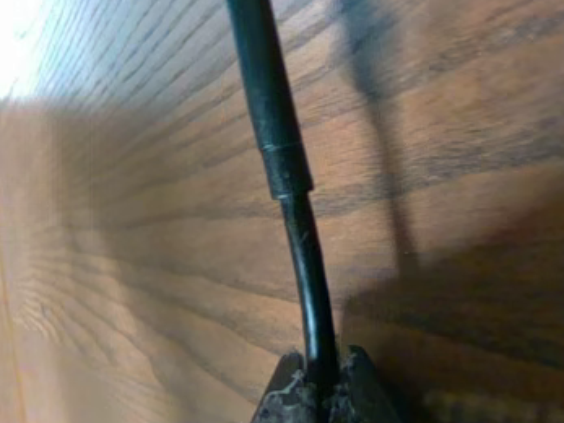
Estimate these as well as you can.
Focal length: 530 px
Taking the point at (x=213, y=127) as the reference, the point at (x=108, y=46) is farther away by 7 cm.
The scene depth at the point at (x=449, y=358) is 8 cm.
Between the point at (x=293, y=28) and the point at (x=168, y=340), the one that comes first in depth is the point at (x=293, y=28).
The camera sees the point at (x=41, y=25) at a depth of 31 cm.
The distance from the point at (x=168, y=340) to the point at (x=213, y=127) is 9 cm.
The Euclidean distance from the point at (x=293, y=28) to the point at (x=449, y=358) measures 6 cm.
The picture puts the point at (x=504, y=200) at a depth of 6 cm.
